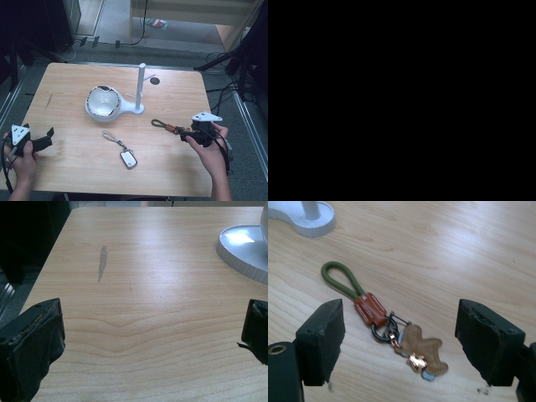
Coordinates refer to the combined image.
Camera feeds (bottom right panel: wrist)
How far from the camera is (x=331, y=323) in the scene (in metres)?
0.076

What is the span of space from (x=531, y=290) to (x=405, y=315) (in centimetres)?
17.6

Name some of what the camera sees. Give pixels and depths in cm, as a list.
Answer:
- tan figure charm (424, 346): 18.8 cm
- white stand (309, 222): 23.3 cm

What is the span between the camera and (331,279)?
20.4cm

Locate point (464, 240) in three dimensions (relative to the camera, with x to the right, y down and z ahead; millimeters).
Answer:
(92, -91, 281)

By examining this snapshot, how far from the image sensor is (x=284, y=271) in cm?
20.7

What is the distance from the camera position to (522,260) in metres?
0.280

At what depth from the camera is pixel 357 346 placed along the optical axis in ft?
0.599

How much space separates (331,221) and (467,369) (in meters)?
0.248

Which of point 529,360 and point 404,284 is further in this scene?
point 404,284

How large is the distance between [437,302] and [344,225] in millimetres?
172

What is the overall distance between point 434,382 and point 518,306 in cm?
14.7

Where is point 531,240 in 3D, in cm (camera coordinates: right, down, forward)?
(20.2, -9.6, 30.4)

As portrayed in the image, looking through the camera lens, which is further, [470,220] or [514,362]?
[470,220]

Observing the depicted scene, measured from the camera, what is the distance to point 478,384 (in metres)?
0.186

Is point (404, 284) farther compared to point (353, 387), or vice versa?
point (404, 284)

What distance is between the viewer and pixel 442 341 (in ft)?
0.660

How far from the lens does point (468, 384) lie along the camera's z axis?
18.4 centimetres
